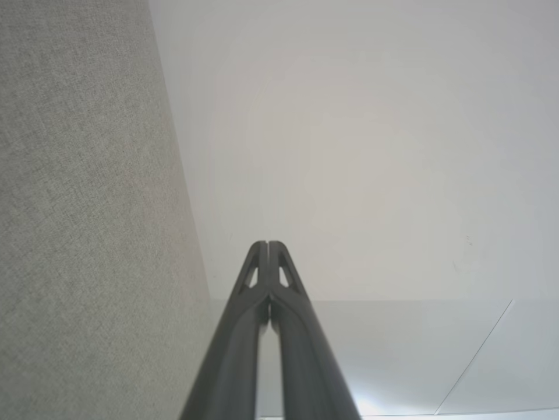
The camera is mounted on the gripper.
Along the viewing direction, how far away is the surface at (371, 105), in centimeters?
The camera is 37.0 cm from the surface at (371, 105).
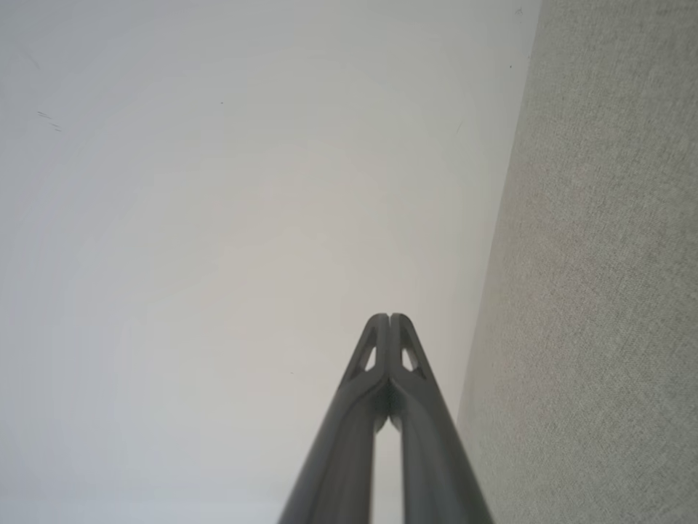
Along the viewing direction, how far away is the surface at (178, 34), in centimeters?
The camera is 42.8 cm from the surface at (178, 34).
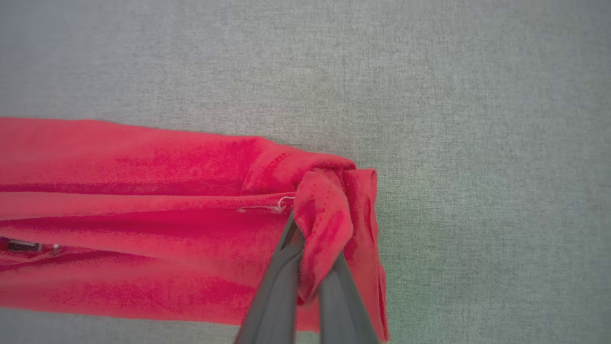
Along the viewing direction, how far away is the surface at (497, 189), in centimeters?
The camera is 13.6 cm from the surface at (497, 189).
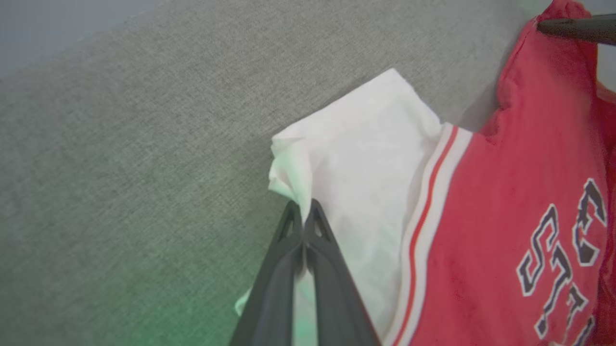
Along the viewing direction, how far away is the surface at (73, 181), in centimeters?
The camera is 10.7 cm from the surface at (73, 181).
